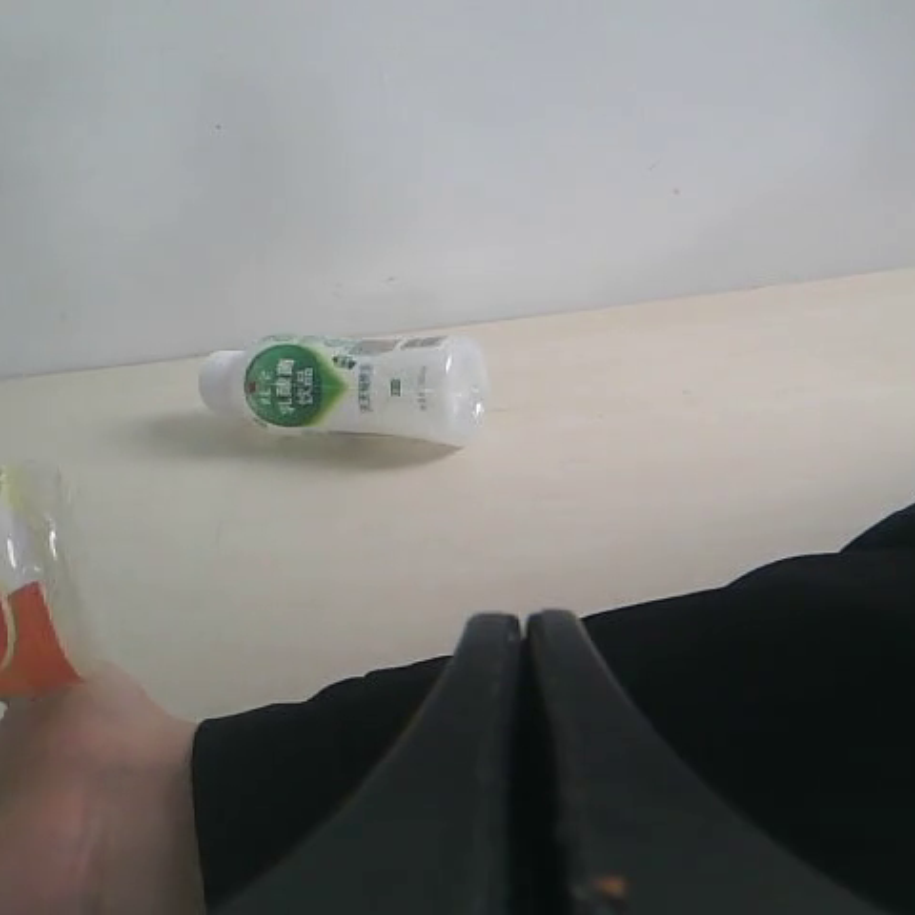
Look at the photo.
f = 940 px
**Question:** Distance the end effector must still advance to draw level with the green label located at (290,386)? Report lengths in centimeters. Tell me briefly.
**Answer:** 39.1 centimeters.

**Question:** Should the end effector go left or right so it's aligned with the green label located at (290,386)? Tell me briefly.
**Answer:** It's left for the green label located at (290,386).

